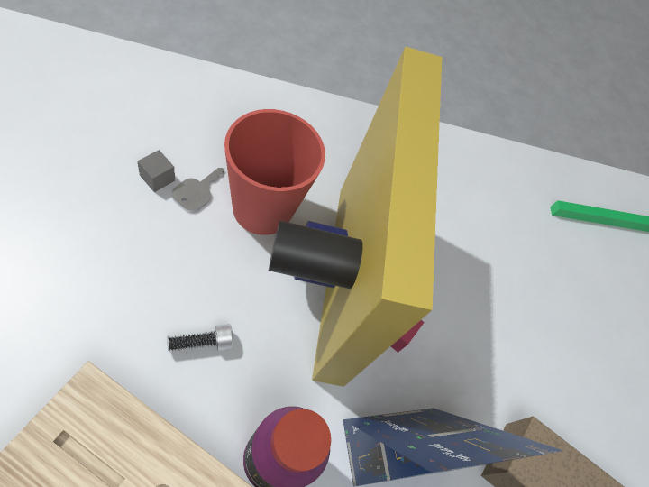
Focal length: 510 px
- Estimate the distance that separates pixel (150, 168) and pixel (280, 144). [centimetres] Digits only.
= 10.7
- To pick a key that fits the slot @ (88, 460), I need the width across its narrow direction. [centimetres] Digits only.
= 0.8
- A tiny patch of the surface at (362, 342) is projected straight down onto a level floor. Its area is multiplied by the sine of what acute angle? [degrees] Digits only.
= 0
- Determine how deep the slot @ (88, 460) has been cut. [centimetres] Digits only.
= 0.6
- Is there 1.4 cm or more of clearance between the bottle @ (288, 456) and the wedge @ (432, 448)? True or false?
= true
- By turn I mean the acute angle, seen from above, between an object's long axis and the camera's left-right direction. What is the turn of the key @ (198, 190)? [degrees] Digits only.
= 52
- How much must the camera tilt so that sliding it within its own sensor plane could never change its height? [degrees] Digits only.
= 30
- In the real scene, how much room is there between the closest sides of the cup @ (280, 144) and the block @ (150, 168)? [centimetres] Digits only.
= 4.9
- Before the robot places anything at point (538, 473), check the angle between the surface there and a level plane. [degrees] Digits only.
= 0
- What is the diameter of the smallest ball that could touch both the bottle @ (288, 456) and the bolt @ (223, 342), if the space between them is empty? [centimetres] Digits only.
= 5.9
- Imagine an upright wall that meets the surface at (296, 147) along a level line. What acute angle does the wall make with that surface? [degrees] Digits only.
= 8
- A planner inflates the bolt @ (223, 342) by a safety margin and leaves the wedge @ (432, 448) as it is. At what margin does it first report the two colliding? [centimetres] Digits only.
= 9.6
